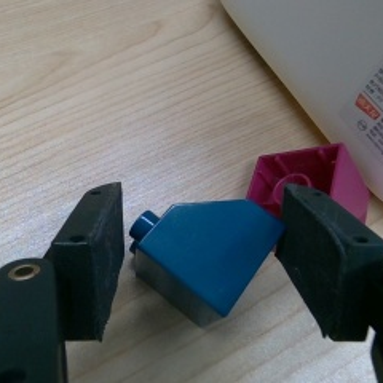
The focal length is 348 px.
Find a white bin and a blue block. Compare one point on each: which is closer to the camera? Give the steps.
White bin: at (339, 72), depth ~ 11.8 cm
Blue block: at (204, 256), depth ~ 8.3 cm
Comparison: 8.3 < 11.8
Closer to the camera: blue block
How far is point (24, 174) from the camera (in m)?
0.13
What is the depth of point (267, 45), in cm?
14.7
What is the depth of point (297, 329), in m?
0.12
